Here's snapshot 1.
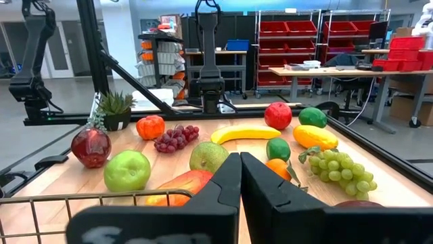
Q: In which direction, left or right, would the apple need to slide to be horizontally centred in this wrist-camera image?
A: right
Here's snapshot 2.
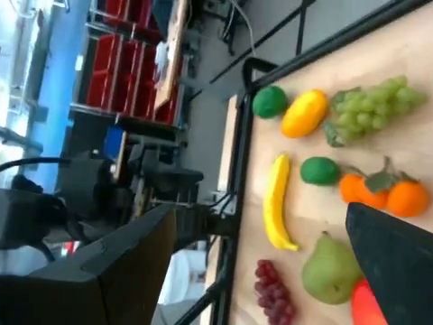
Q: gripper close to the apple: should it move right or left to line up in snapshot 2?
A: right
